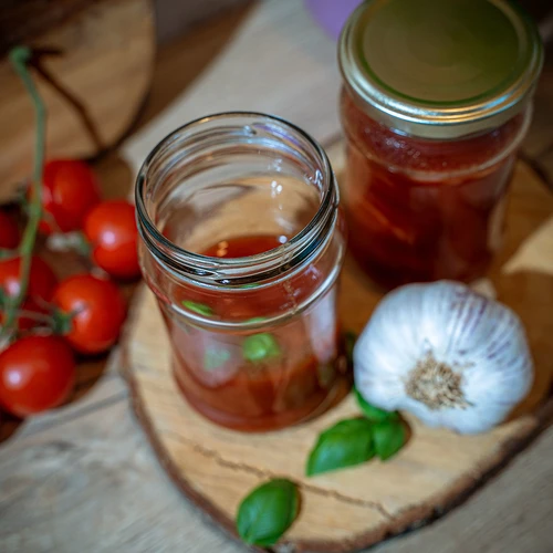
how long is the red cherry tomato at (91,312)
Round it.
0.03 m.

What distance separates the red cherry tomato at (91,312) from the camera? Round it.
0.44 m.

What's the grasp width for the jar rim at (246,263)? Round it.
0.06 m.

For a two-finger grasp, how wide is the garlic skin? Round it.
0.06 m.

How far is the jar rim at (246,263) to the red cherry tomato at (91,312)? Round it.
0.12 m.

Quick one: depth of the jar rim at (246,263)? Round it.
0.34 m.

